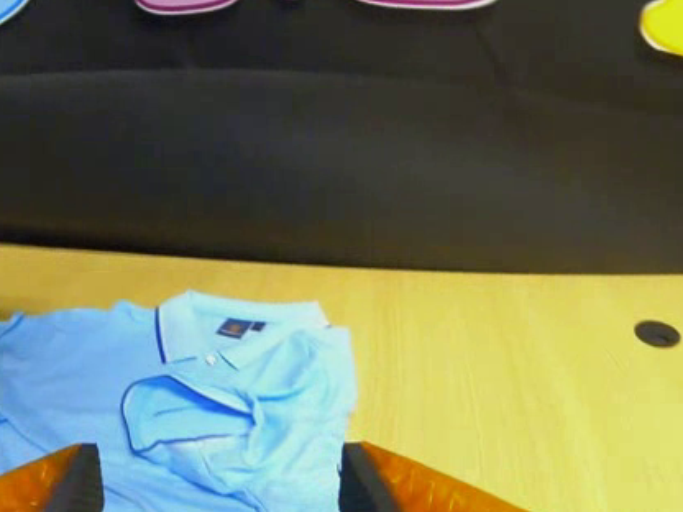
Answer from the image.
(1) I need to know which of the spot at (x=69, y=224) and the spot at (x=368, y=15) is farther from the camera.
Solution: The spot at (x=69, y=224).
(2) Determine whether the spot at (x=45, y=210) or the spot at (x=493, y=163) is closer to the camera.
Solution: The spot at (x=493, y=163).
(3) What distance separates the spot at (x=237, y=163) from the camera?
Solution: Around 21.8 in.
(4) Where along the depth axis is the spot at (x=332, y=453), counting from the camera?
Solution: Around 13.1 in.
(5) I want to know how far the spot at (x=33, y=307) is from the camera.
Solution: Around 20.2 in.
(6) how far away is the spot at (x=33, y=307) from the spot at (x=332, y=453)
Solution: Around 15.5 in.
